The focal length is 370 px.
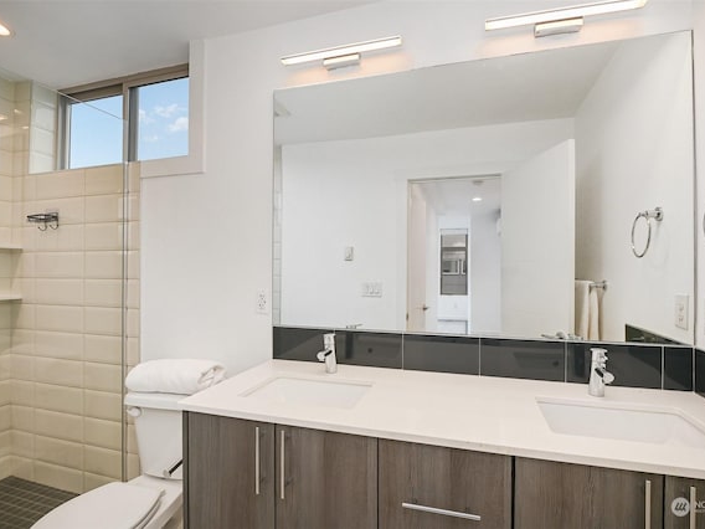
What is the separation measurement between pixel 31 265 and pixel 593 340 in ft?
9.03

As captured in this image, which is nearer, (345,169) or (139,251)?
(345,169)

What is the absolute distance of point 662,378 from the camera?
1.24 metres

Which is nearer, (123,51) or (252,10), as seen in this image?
(252,10)

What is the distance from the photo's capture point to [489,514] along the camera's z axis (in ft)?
2.95

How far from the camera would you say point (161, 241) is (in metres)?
1.98

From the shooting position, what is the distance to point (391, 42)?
60.7 inches

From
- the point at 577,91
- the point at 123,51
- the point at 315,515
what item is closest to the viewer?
the point at 315,515

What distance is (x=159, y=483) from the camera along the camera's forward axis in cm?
159

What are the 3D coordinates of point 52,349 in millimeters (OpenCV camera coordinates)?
(-1662, 472, 2099)

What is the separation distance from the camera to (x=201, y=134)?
1.87 metres

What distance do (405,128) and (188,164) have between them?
1.11 metres

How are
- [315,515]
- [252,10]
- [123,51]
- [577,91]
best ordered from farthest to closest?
[123,51]
[252,10]
[577,91]
[315,515]

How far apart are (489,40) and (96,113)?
2127 millimetres

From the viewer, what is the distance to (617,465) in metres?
0.80

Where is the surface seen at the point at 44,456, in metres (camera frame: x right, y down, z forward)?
(-1.69, 1.05, 2.08)

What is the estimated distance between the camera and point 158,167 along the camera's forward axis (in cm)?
197

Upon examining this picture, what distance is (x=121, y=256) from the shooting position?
2.05m

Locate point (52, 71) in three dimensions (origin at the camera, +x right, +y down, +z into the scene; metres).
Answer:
(-1.71, -1.10, 2.16)

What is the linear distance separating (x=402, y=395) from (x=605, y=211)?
3.35 ft

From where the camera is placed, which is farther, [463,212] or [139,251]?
[139,251]

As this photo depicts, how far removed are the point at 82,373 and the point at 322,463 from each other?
69.2 inches

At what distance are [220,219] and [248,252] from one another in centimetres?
24
